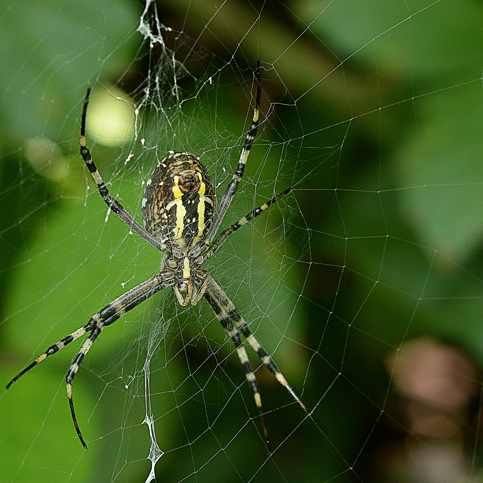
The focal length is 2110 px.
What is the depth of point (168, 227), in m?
0.243
